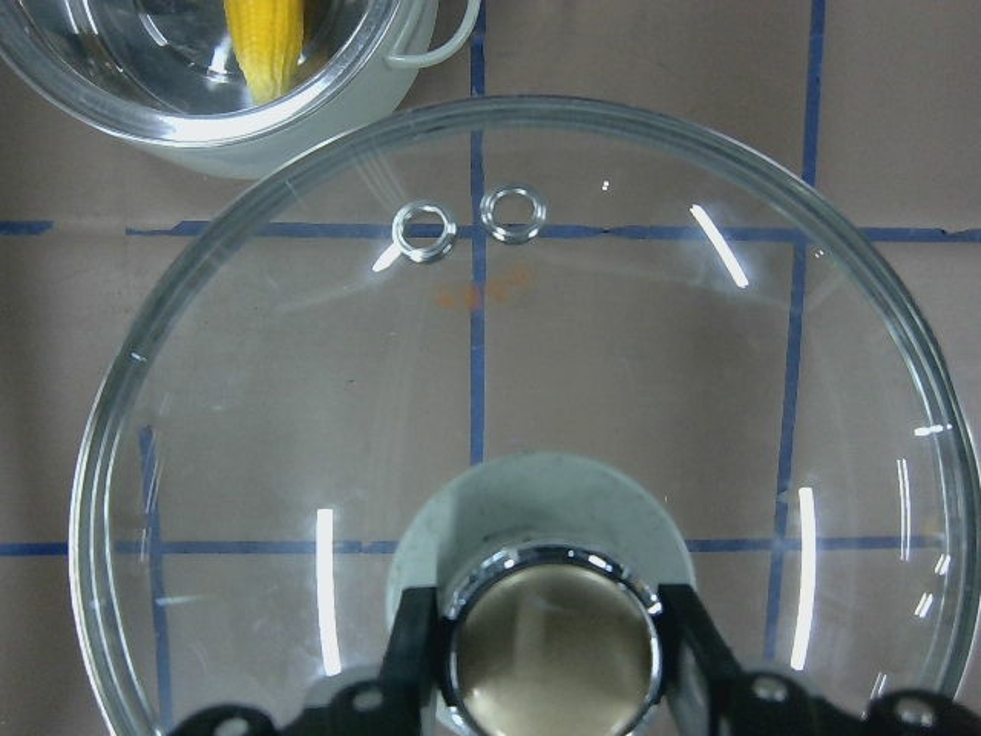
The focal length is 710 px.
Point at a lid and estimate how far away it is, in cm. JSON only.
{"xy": [479, 282], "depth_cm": 51.6}
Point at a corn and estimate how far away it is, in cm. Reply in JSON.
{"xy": [264, 26], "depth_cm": 41.3}
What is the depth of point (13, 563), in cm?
53.8
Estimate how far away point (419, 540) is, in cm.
16.2
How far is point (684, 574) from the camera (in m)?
0.164
